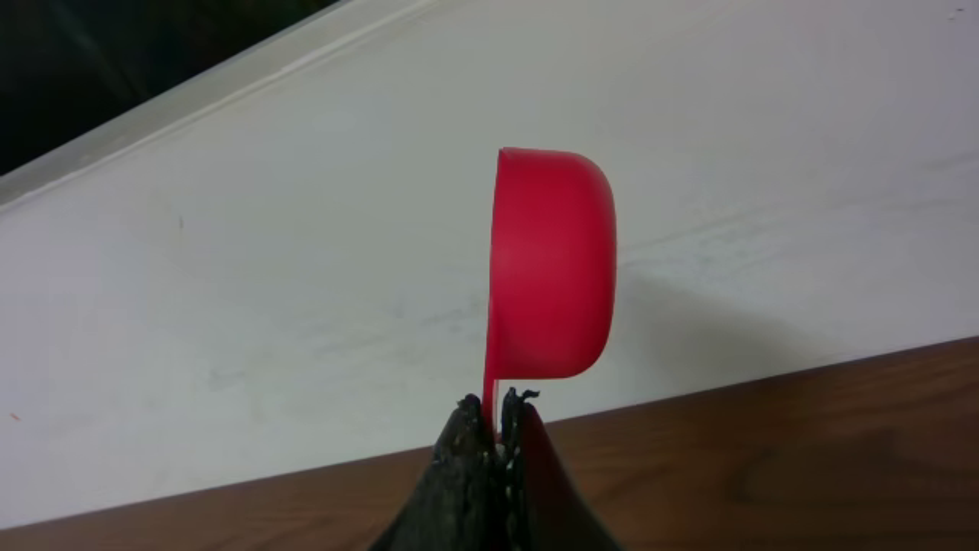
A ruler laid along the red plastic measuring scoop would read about 4.7 centimetres.
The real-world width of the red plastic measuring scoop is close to 2.4 centimetres.
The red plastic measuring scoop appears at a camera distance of 9.3 centimetres.
